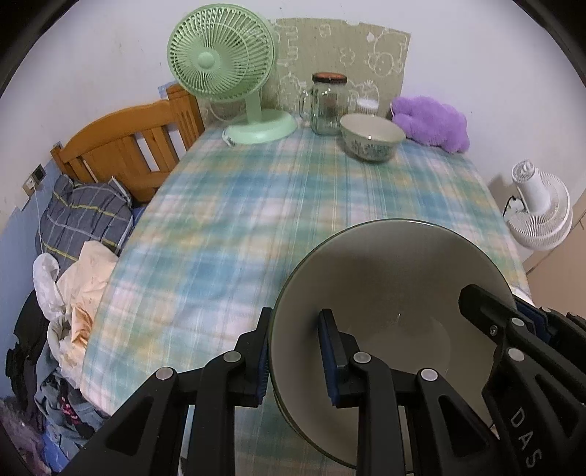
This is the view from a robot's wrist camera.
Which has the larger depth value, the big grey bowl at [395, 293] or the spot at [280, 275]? spot at [280, 275]
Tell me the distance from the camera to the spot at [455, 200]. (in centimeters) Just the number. 34.0
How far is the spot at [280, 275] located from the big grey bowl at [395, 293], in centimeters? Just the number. 15.4
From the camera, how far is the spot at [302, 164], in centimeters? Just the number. 38.6
